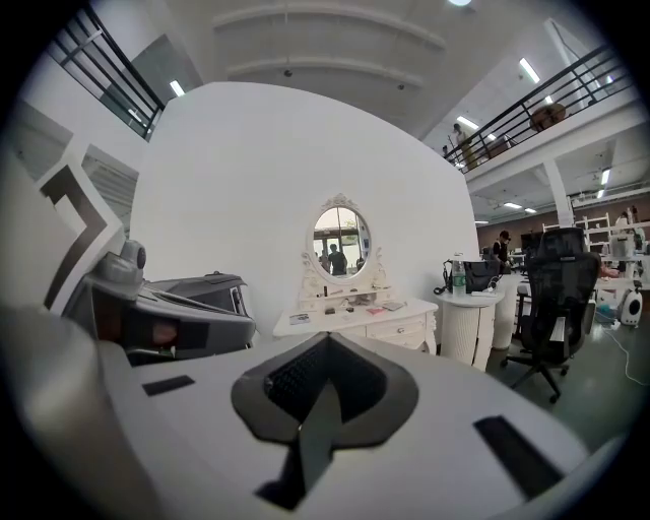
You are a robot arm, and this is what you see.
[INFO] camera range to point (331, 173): 116.2 centimetres
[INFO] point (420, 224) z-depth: 128.4 centimetres
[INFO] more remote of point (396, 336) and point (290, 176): point (290, 176)
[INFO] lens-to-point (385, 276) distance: 116.7 centimetres
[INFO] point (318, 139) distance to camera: 115.9 centimetres
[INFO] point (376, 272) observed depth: 117.8 centimetres
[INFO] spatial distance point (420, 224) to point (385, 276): 61.8 centimetres
